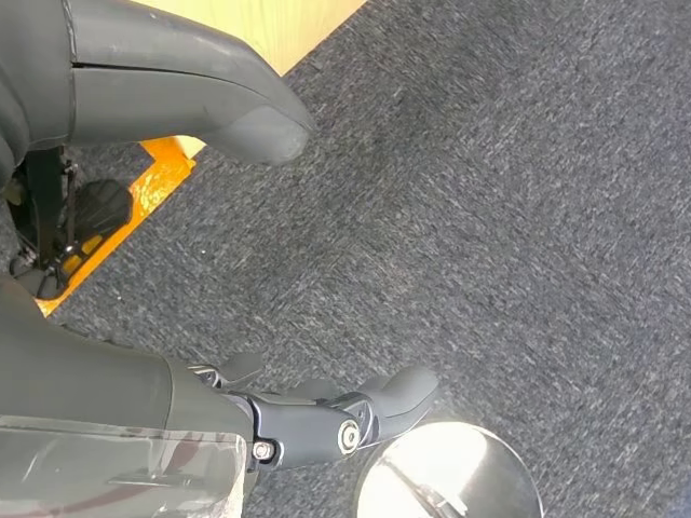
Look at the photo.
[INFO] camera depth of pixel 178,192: 79.2 centimeters
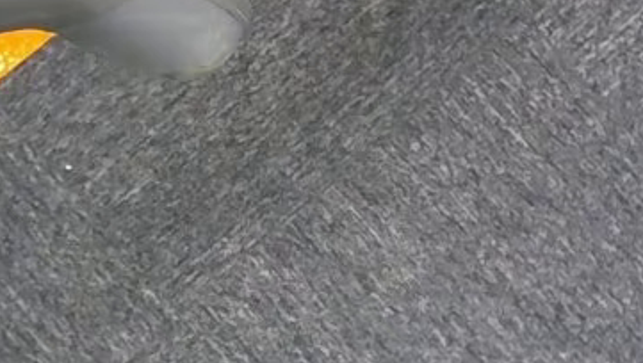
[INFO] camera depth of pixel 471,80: 82.0 centimeters
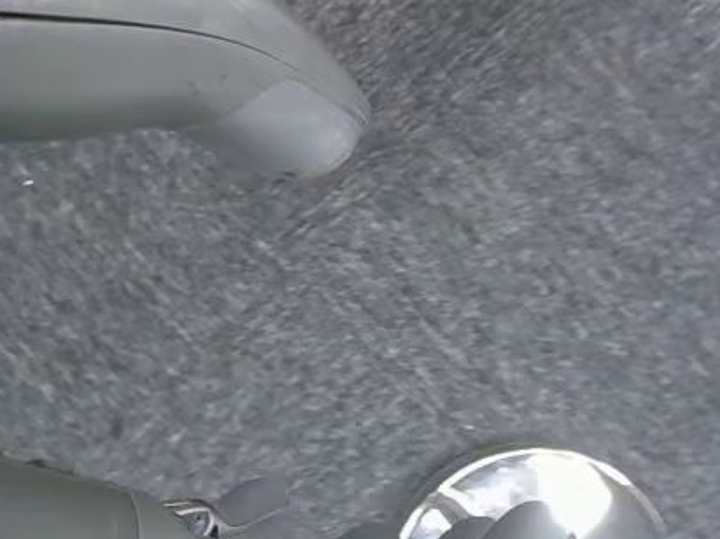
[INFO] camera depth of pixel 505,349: 76.8 centimeters
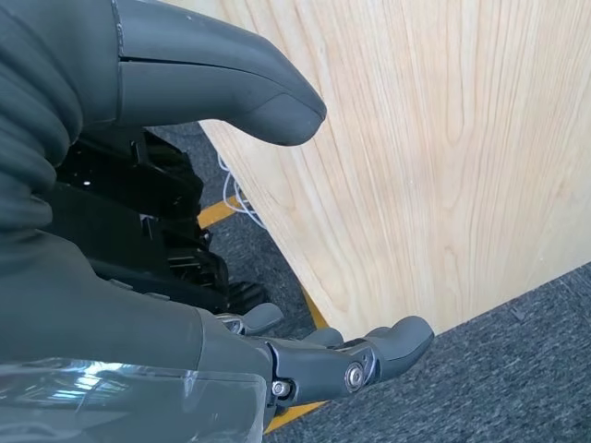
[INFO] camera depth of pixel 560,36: 30.3 centimeters
